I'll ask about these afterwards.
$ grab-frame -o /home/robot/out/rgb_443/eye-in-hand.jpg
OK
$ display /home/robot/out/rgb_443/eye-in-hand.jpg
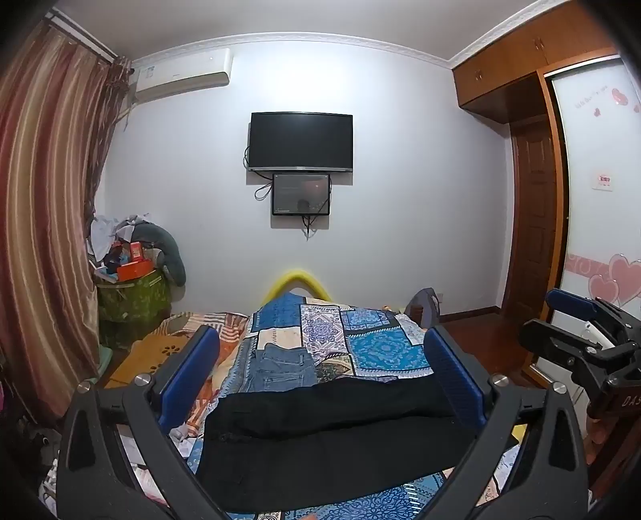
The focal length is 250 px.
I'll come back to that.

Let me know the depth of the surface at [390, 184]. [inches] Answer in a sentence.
It's 68.1 in away.
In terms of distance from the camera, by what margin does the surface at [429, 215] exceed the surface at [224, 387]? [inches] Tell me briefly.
Roughly 48.9 in.
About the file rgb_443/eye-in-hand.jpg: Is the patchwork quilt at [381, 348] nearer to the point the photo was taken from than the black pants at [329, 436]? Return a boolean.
false
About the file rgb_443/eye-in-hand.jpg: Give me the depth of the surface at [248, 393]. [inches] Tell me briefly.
About 20.3 in from the camera.
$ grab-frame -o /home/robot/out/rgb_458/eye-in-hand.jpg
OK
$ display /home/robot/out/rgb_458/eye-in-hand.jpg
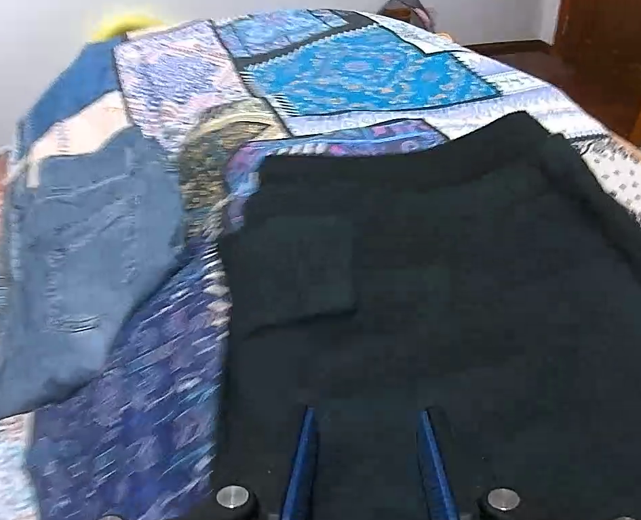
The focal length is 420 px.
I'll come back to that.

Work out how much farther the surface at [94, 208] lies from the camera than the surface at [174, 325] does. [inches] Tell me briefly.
Estimated 6.8 in.
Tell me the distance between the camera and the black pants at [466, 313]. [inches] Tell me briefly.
5.4 in or so.
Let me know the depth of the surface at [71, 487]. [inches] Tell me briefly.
Estimated at 7.4 in.
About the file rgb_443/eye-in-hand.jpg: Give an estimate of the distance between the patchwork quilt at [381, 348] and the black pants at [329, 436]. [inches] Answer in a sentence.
The distance is about 18.3 in.
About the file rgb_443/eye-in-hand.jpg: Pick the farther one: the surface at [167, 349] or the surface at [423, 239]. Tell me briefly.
Farther: the surface at [423, 239]
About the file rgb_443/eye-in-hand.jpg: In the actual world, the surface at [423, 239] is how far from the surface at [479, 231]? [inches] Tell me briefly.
Around 25.7 in.
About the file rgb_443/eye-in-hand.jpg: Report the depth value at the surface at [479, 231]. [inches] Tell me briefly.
75.5 in, roughly.
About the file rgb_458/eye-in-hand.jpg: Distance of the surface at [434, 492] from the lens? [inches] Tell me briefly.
Approximately 3.0 in.
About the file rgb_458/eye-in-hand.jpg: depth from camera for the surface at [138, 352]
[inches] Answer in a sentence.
The surface at [138, 352] sits about 8.2 in away.
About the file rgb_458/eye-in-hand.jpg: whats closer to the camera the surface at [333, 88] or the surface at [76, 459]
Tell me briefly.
The surface at [76, 459].
